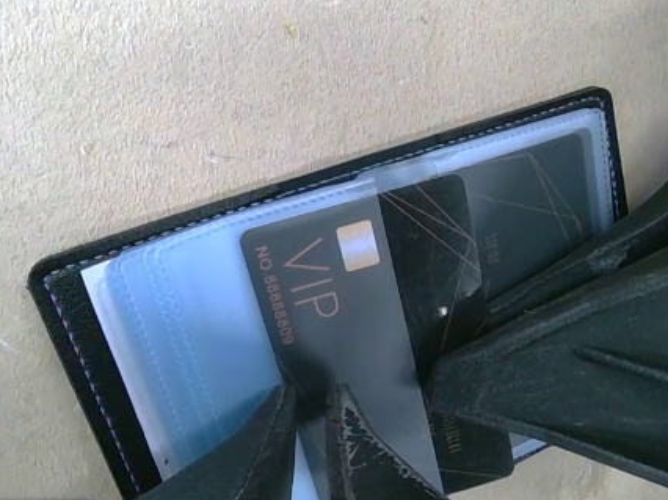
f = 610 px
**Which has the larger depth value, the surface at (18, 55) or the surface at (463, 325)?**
The surface at (463, 325)

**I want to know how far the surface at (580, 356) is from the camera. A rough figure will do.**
~137 mm

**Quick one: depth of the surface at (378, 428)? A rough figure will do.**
~155 mm

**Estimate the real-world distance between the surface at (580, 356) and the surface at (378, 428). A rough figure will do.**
~53 mm

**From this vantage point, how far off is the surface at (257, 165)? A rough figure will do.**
~145 mm

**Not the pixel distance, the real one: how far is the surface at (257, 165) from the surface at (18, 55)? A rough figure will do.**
~53 mm

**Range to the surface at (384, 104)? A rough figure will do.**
~155 mm

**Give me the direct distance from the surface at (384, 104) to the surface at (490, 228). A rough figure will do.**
~42 mm

